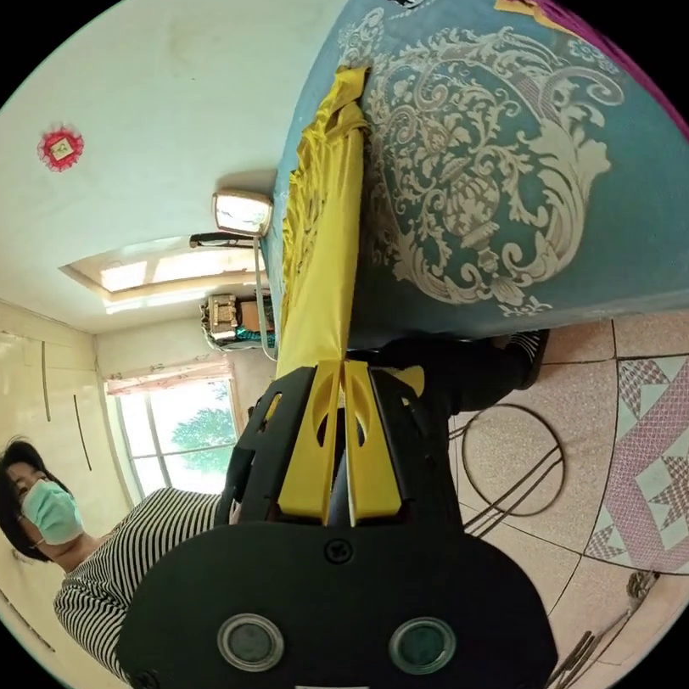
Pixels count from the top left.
Roughly how far is point [182, 211] from point [193, 448] in the actual scene? [cm]
414 centimeters
How far is point [415, 206] from me, looking through this camera? [cm]
32 centimeters
distance from camera to point [193, 448]? [cm]
372 centimeters
Can you tell how far point [235, 259] is from the camera? [cm]
251 centimeters
